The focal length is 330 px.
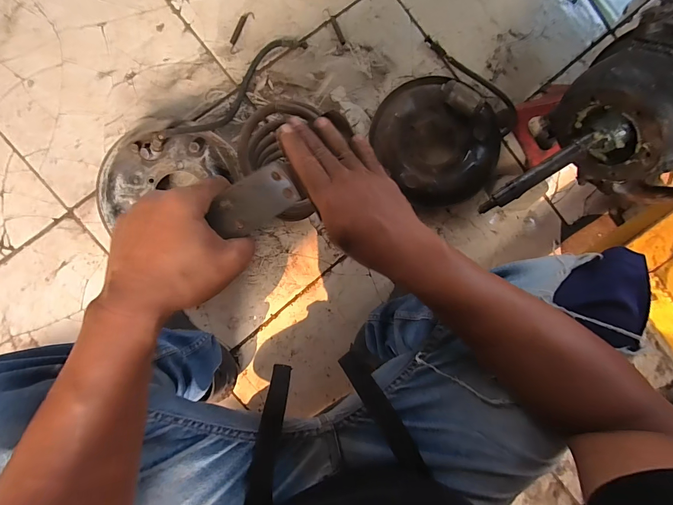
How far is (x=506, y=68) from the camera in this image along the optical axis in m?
0.765

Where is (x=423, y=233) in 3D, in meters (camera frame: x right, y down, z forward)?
(0.072, -0.016, 0.275)

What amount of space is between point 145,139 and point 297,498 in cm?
60.2

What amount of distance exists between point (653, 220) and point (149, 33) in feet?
3.358

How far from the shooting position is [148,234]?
8.82 inches

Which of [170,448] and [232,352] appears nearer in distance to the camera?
[170,448]

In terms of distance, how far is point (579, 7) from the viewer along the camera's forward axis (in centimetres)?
77.2

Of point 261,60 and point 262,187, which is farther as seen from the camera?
point 261,60

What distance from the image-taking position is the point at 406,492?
0.301 meters

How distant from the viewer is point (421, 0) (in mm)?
726

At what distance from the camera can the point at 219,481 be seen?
12.41 inches

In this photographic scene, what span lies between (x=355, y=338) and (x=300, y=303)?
0.137m

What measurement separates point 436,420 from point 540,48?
2.771 ft

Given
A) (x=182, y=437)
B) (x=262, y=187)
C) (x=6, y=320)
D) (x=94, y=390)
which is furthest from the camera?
(x=6, y=320)

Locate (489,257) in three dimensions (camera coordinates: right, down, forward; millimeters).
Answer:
(350, 11, 761)

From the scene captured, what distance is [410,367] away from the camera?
1.207 feet

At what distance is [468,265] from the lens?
269 millimetres

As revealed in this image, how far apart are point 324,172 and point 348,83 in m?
0.505

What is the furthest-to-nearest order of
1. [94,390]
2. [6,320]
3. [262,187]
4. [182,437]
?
[6,320]
[182,437]
[262,187]
[94,390]

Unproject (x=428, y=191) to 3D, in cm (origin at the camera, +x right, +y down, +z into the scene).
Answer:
(18.9, -12.5, 68.6)

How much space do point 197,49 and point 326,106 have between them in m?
0.275

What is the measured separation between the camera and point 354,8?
2.321 ft

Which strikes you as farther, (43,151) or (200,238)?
(43,151)
